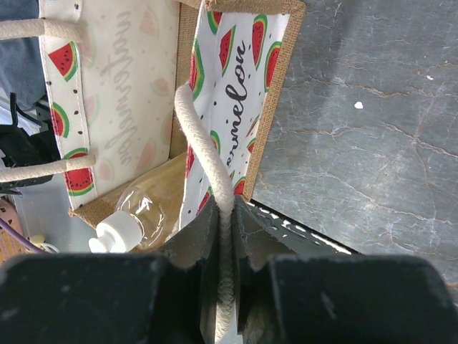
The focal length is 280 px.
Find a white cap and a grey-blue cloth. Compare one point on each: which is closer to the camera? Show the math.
White cap: pixel (119, 233), depth ≈ 20.6 cm
Grey-blue cloth: pixel (21, 71), depth ≈ 46.2 cm
Depths: 20.6 < 46.2
Closer to the camera: white cap
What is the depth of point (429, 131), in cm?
23.6
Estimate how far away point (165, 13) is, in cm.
28.3
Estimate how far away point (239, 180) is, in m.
0.327
